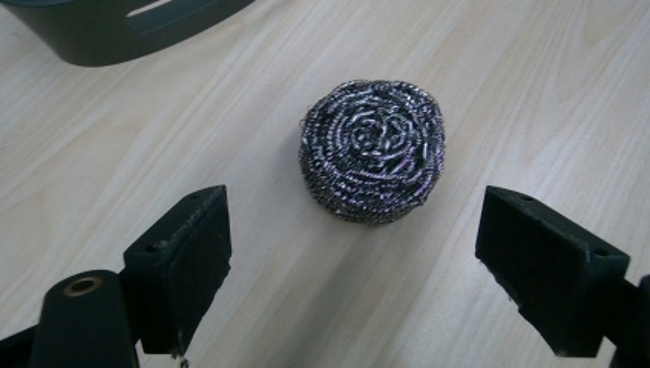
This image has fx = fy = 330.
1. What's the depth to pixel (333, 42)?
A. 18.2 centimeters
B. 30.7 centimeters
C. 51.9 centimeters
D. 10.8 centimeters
A. 18.2 centimeters
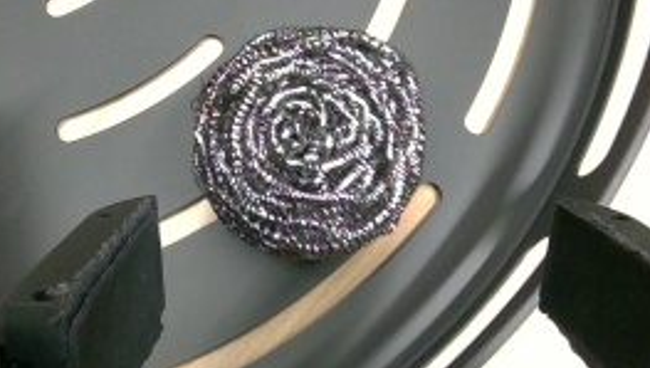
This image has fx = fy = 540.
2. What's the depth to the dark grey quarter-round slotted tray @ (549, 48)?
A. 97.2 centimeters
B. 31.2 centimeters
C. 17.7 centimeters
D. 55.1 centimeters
C. 17.7 centimeters
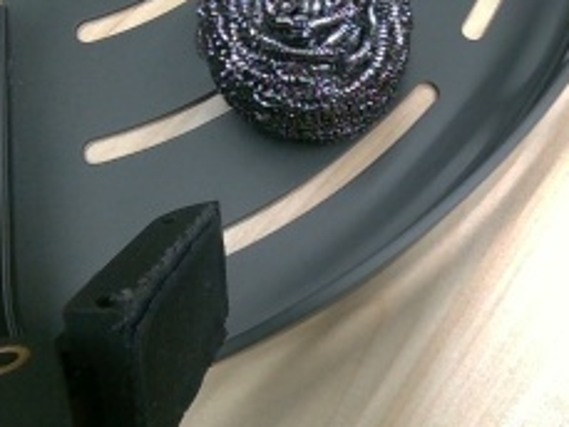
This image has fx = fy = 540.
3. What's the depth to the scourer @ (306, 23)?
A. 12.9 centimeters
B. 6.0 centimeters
A. 12.9 centimeters
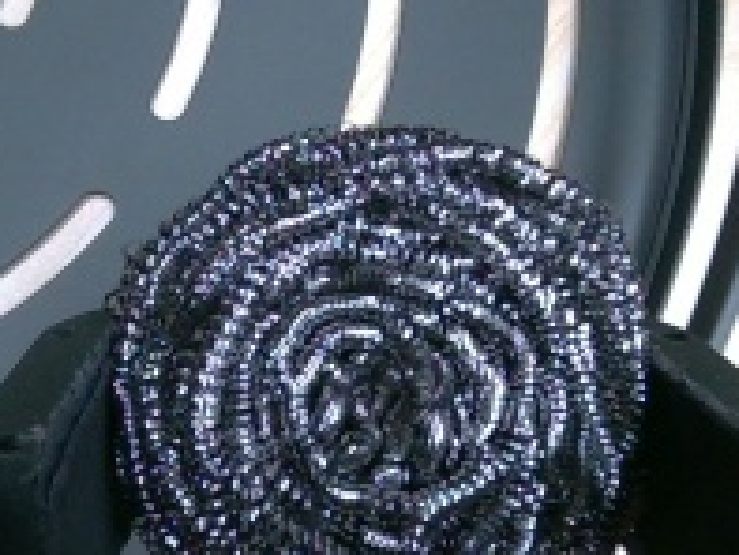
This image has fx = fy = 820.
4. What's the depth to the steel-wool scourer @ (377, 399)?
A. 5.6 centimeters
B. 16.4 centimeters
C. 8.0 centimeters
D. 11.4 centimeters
C. 8.0 centimeters
